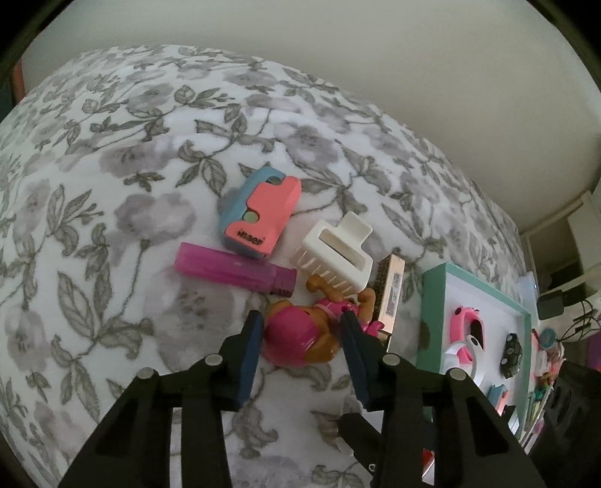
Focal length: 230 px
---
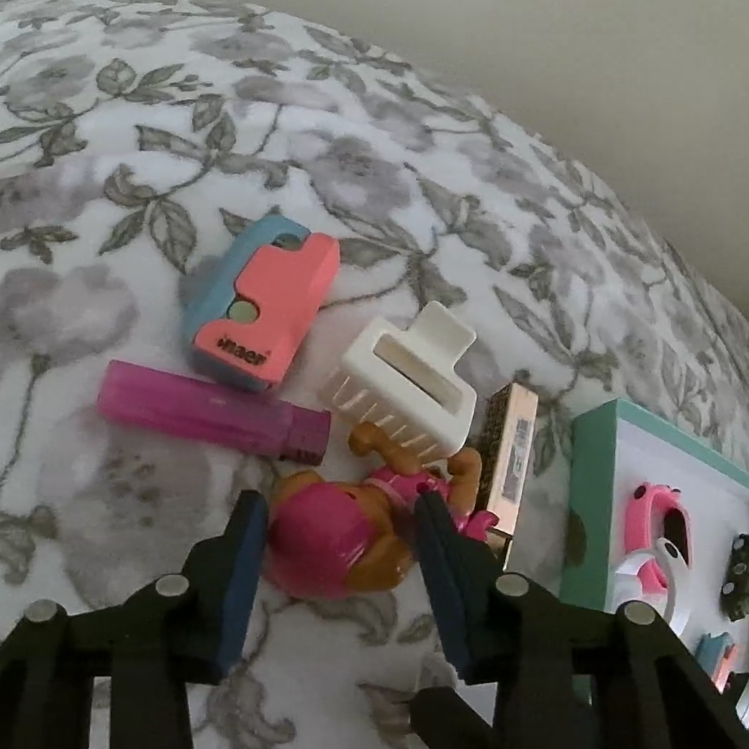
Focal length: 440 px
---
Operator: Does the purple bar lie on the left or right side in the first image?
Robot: left
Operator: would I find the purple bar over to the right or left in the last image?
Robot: left
